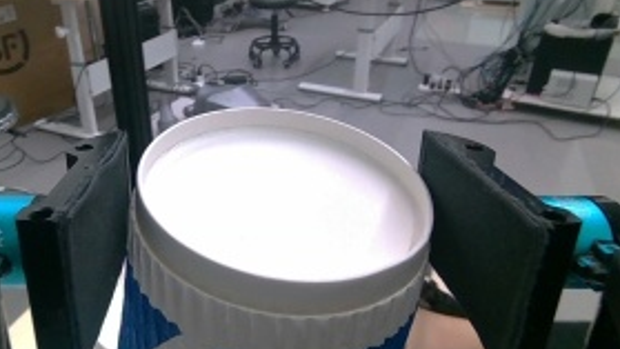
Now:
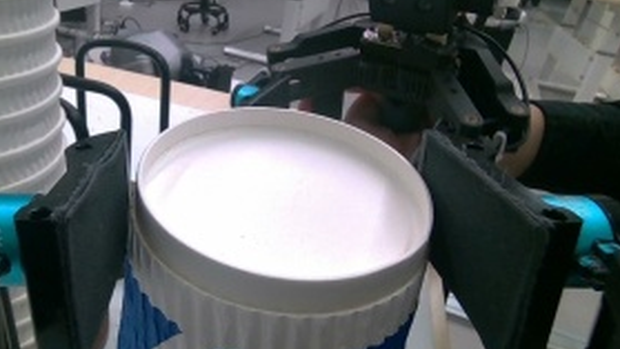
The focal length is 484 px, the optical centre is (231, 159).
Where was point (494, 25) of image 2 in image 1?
[588, 36]
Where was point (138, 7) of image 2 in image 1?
[210, 45]
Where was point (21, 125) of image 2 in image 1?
out of view
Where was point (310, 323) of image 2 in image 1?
moved
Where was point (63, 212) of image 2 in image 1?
on the gripper
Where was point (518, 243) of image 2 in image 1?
on the gripper
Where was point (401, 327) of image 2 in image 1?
on the gripper
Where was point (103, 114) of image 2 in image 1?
hidden
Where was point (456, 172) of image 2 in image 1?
on the gripper
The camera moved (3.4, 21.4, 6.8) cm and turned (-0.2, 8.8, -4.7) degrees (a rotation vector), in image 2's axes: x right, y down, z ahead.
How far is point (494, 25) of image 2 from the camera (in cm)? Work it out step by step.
Match in image 1: (588, 36)
Lens distortion: small
Corrected for the turn = (588, 36) rotated by (0.2, -8.8, 4.7) degrees = (492, 70)
Disparity in y = 70 − 25 = 45 px
Pixels from centre = 70 − 159 = -89 px
Depth = (focal length × move down − pixels from centre × move ahead) ÷ disparity = (484 × 21.4 − (-89) × 6.8) ÷ 45 = (10357.6 − (-605.2)) ÷ 45 = 10962.8 ÷ 45 = 243.6 cm
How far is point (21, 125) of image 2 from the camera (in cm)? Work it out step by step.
Match in image 1: out of view, so can't triangulate
Depth by eye ≈ 18.4 cm
